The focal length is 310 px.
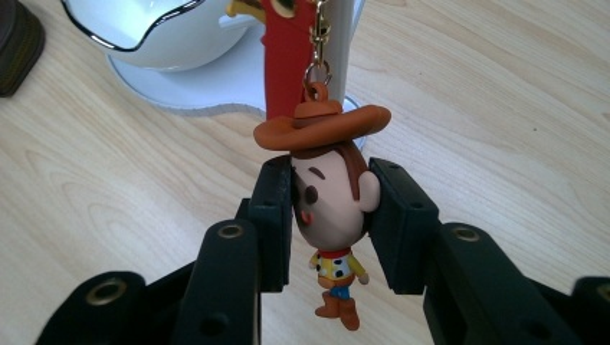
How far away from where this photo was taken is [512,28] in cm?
25.2

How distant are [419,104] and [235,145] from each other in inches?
5.81

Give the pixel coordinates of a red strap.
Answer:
(288, 58)

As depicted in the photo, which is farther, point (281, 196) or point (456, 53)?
point (456, 53)

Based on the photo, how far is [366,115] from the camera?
3.47 inches

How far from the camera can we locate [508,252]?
0.716 feet

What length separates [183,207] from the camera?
0.238m

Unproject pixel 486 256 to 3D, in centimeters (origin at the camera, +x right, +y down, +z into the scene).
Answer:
(3.7, 1.7, 6.4)

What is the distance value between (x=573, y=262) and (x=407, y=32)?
0.208m

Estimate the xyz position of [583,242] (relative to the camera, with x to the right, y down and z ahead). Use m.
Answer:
(0.195, 0.049, 0.217)

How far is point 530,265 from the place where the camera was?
0.216 m

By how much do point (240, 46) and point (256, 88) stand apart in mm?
39

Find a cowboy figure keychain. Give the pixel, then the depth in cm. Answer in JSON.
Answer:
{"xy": [330, 206], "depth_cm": 9.4}

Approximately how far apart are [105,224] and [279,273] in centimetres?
21.6

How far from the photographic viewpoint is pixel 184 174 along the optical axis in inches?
9.59

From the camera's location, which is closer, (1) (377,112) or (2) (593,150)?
(1) (377,112)

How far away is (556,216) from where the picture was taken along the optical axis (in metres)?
0.221

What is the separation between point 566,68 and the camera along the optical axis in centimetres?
24.2

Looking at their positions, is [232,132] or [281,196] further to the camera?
[232,132]
